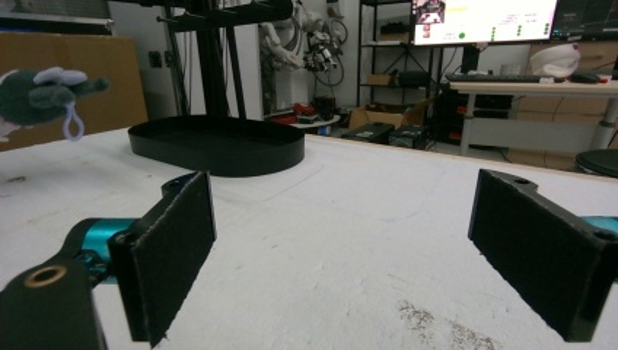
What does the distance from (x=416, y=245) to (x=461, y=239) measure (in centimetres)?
3.6

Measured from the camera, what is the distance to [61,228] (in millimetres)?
267

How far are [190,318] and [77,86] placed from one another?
0.986 ft

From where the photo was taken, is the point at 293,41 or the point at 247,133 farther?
the point at 293,41

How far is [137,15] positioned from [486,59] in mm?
2521

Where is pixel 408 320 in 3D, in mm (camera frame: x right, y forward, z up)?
(54, 168, -78)

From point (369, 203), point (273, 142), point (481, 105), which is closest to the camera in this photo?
point (369, 203)

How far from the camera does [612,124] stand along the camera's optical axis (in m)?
1.380

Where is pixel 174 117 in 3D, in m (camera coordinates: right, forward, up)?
(-0.238, 0.562, 0.102)

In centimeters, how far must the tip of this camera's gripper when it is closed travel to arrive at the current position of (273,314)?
9.8

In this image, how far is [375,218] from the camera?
271mm

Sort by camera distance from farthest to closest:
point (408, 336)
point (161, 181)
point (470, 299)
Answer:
point (161, 181) → point (470, 299) → point (408, 336)

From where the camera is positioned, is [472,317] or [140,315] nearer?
[140,315]

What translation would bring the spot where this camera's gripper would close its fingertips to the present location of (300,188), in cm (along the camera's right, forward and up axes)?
(-1.7, 22.1, -0.8)

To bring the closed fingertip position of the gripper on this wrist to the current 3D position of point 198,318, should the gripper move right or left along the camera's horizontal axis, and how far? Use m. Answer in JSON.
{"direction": "left", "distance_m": 0.069}

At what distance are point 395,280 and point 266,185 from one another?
0.183 meters

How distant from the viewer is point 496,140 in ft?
5.434

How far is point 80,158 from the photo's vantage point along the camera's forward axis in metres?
0.448

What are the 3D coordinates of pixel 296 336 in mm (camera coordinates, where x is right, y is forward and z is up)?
(-6, 160, -82)

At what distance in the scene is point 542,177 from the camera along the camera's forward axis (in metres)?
0.344

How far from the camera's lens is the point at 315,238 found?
244mm

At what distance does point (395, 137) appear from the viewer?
1729mm

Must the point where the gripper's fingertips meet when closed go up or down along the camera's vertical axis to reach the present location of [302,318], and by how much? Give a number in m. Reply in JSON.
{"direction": "down", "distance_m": 0.071}

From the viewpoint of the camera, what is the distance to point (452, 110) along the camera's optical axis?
2610 millimetres

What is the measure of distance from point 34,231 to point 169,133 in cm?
32.1

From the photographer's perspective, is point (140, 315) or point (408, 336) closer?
point (140, 315)

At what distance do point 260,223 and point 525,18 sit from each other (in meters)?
1.645
